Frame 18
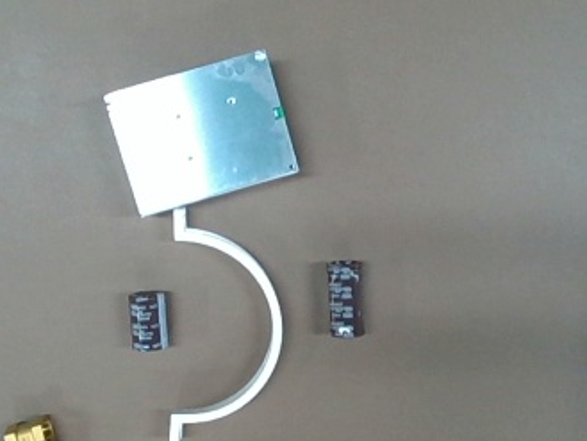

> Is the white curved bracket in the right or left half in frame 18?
left
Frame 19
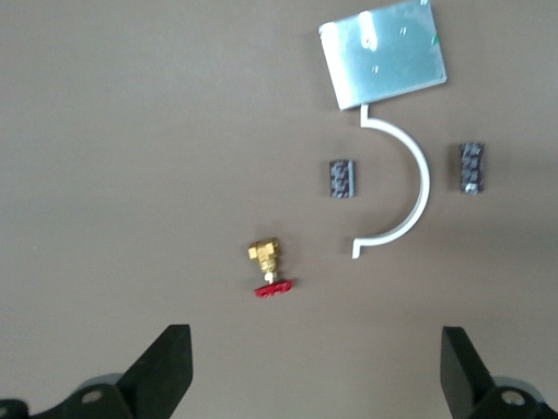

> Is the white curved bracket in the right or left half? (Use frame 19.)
right
